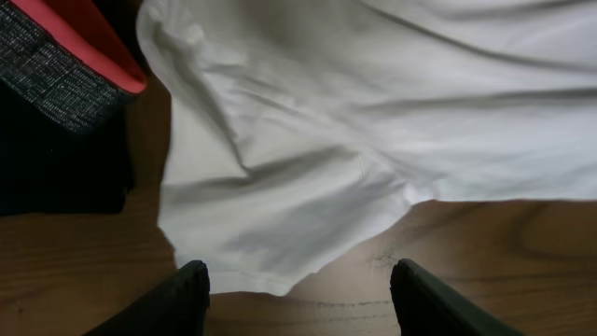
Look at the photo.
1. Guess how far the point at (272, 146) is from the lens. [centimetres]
Approximately 21.8 centimetres.
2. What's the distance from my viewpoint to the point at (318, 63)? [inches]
Approximately 8.0 inches.
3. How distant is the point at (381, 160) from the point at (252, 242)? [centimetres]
Approximately 11.6 centimetres.
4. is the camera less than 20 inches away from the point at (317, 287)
Yep.
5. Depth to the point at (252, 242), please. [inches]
Approximately 9.3 inches.
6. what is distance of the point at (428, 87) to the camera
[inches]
Approximately 8.1 inches.
